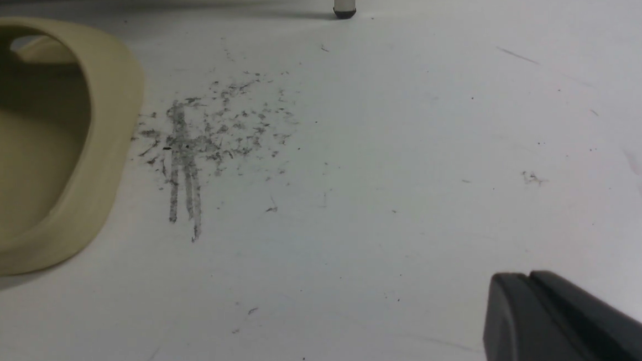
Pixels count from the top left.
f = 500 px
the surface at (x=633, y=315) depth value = 0.240 m
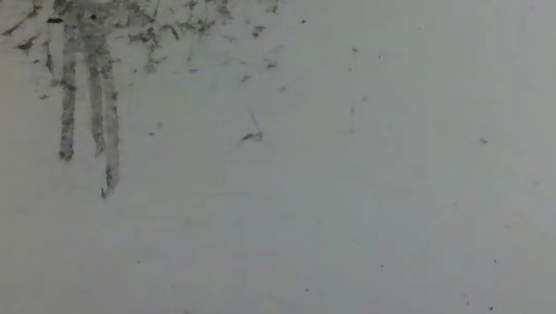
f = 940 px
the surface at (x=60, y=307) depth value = 0.267 m
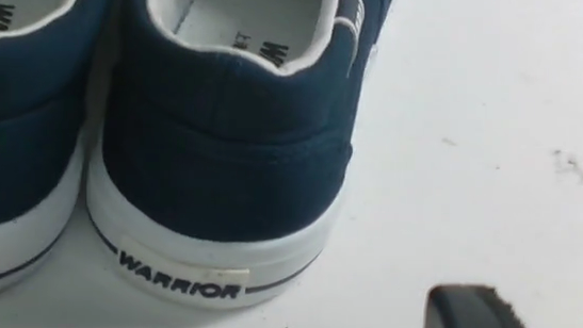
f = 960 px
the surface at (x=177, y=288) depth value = 0.246 m
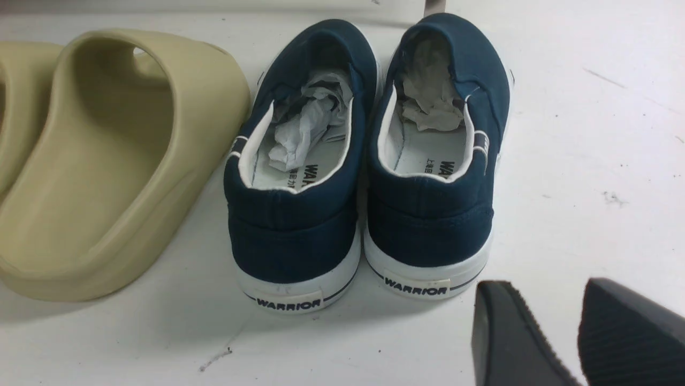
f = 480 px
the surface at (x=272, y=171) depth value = 0.307 m
